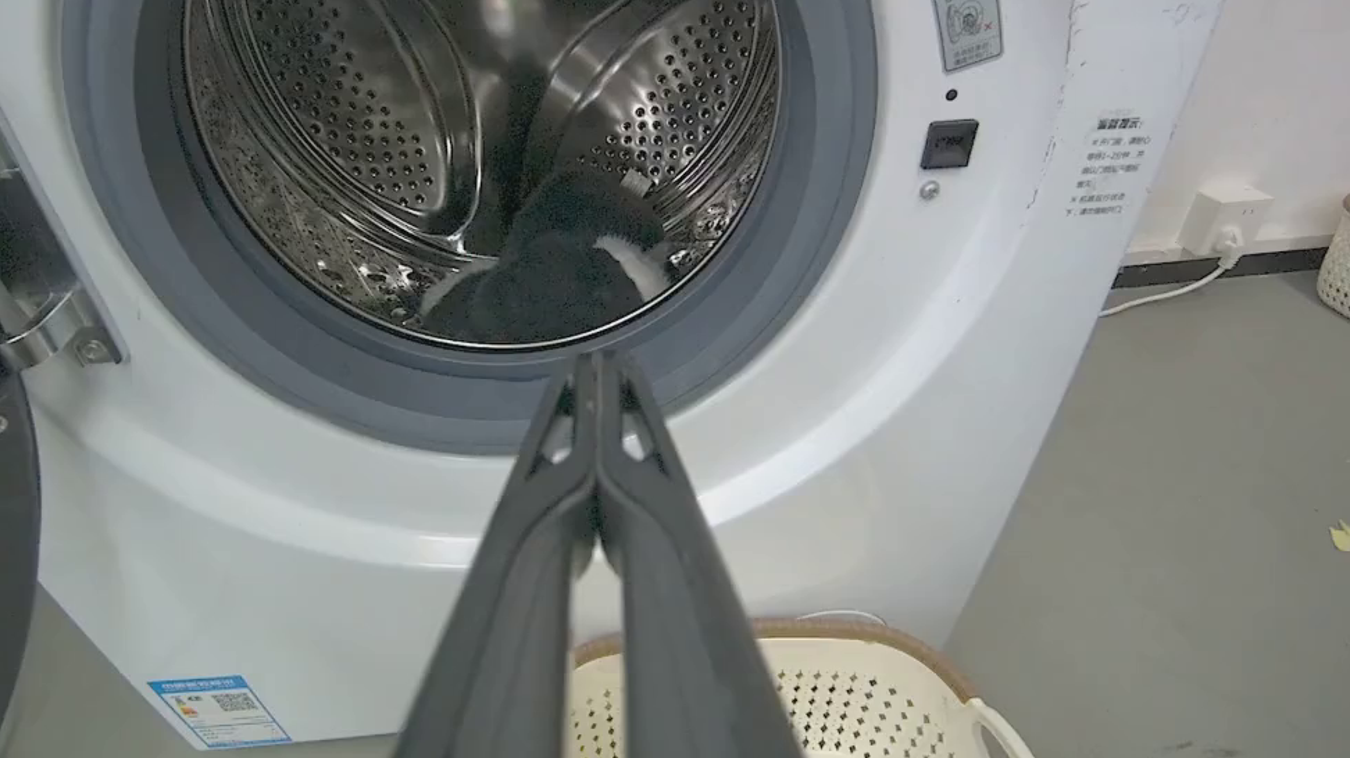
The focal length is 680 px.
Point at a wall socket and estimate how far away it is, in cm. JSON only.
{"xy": [1234, 203], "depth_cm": 91.6}
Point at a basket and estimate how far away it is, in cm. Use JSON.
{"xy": [888, 714], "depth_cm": 47.9}
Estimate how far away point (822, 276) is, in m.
0.344
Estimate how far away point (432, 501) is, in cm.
40.8
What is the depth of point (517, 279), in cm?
52.5
